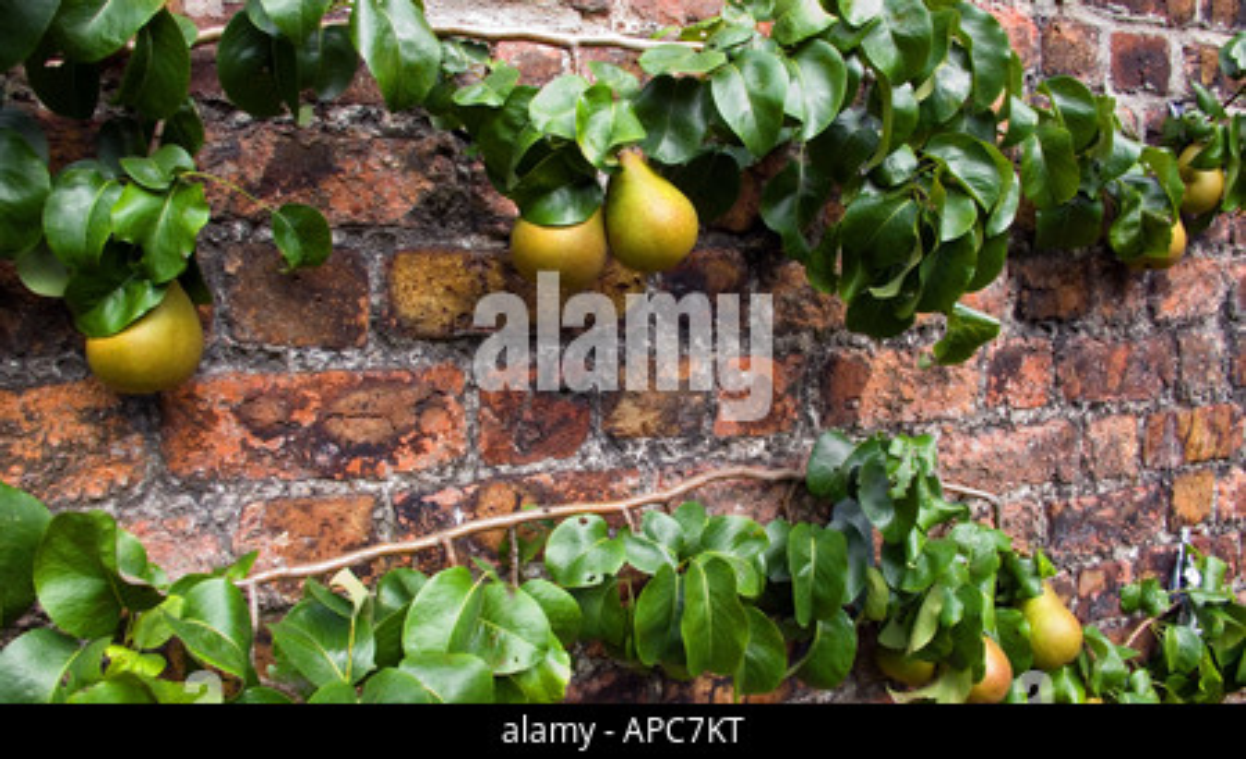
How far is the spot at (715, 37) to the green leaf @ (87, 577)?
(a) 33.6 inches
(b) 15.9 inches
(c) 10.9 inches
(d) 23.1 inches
(d)
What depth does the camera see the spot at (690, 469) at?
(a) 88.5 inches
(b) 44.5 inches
(b)
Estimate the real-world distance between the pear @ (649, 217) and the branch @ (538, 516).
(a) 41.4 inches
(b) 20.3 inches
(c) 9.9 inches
(c)
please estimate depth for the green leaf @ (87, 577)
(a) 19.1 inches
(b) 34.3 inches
(b)
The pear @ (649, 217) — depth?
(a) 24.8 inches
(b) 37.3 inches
(b)
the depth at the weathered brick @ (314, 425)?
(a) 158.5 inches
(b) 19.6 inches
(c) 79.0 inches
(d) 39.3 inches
(d)
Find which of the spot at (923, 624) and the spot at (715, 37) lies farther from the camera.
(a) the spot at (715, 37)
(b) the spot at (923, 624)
(b)
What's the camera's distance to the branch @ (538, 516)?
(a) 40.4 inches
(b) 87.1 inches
(a)
